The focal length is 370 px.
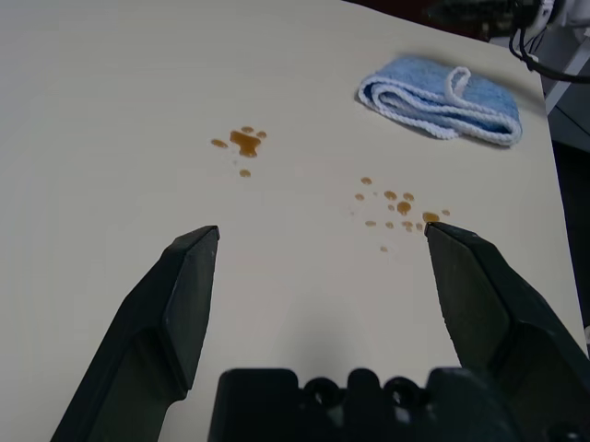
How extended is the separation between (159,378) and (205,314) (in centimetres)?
2.6

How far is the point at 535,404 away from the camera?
2.91 inches

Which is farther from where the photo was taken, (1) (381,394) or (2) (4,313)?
(2) (4,313)

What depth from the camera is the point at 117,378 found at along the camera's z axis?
0.068 m

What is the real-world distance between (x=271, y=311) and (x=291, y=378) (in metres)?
0.135

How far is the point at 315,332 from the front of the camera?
0.190 metres

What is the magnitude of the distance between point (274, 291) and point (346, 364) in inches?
2.14

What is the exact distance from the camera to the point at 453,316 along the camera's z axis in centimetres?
10.2

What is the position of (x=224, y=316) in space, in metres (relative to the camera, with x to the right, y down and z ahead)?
(-0.037, 0.048, 0.186)

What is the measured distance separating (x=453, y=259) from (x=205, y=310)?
0.073 metres

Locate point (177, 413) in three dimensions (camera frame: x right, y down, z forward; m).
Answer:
(-0.049, 0.078, 0.148)

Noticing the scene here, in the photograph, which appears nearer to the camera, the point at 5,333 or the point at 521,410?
the point at 521,410

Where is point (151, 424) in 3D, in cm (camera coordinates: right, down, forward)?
(-3.2, 4.4, 7.9)

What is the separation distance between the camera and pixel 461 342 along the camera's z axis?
97 millimetres

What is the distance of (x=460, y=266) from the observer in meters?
0.100

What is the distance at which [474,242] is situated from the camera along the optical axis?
98 mm

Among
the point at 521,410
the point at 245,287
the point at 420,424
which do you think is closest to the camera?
the point at 420,424

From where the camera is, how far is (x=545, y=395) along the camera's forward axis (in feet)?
0.234

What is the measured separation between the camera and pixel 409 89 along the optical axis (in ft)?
1.274

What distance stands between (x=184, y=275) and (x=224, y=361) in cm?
9.1

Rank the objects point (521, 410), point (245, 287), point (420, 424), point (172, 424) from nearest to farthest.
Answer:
point (420, 424) < point (521, 410) < point (172, 424) < point (245, 287)

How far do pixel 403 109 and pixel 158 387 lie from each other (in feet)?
1.254

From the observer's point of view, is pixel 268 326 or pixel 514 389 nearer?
pixel 514 389
